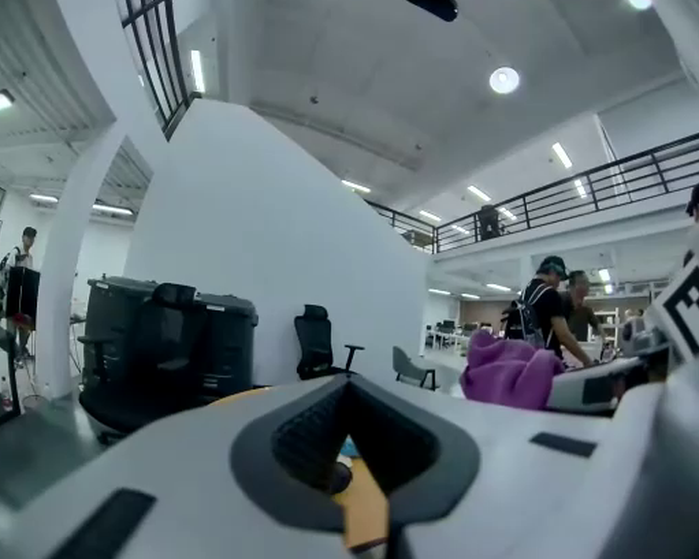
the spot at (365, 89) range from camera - 3.9 m.
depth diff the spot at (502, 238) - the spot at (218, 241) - 1.5 m.
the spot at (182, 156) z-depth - 1.8 m.
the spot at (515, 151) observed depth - 3.4 m.
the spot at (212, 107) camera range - 2.0 m.
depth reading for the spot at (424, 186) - 6.1 m.
